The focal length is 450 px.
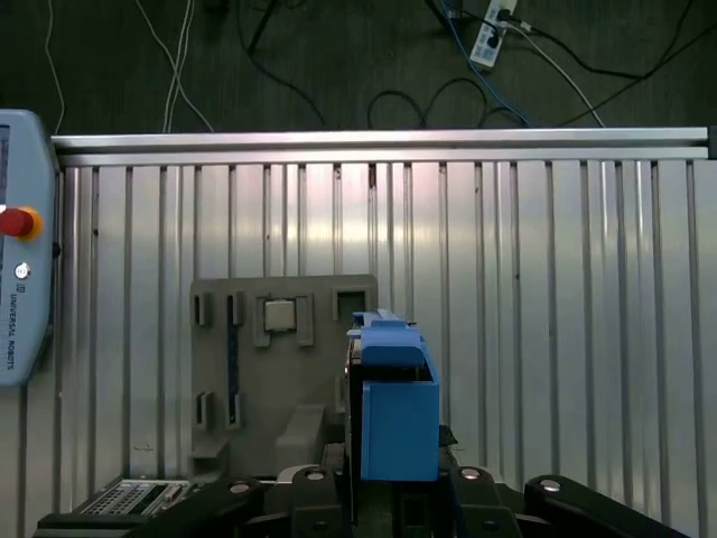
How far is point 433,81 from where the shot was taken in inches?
53.28

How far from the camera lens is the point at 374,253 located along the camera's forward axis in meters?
0.503

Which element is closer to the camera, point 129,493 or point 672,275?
point 129,493

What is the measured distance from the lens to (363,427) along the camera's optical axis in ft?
0.370

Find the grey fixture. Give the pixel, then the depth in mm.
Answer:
(280, 335), 489 mm

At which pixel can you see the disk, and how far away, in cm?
(392, 409), 11.4 cm

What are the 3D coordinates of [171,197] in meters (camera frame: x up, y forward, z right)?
(0.087, 0.508, -0.211)

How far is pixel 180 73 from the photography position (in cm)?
137.6

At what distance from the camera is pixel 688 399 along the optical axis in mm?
489

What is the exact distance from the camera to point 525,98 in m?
1.349

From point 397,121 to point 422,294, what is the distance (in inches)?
38.66

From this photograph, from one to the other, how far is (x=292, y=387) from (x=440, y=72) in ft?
3.893

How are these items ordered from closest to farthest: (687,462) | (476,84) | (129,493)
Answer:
(129,493) < (687,462) < (476,84)

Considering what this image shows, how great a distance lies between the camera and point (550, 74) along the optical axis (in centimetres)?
135.1

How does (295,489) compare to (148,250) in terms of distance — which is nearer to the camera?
(295,489)

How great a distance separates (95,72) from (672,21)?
1.805m

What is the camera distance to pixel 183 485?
46.7 centimetres

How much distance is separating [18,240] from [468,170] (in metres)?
0.494

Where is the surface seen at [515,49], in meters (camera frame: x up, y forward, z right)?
(0.689, 1.354, 0.492)
